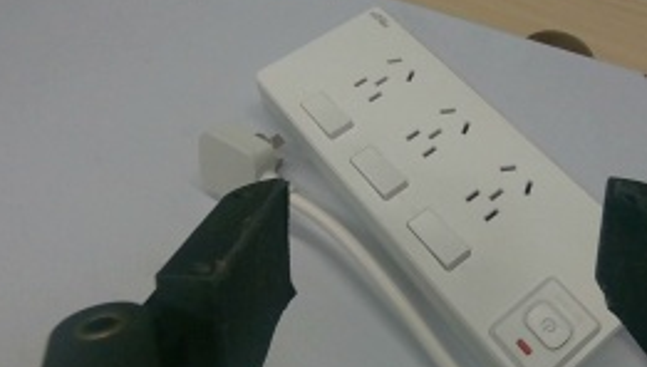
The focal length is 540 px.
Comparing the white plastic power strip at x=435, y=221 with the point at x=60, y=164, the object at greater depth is the point at x=60, y=164.
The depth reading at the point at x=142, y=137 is 31.7 cm.
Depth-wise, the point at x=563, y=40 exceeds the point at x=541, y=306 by 13.0 cm.
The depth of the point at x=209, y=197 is 29.1 cm.
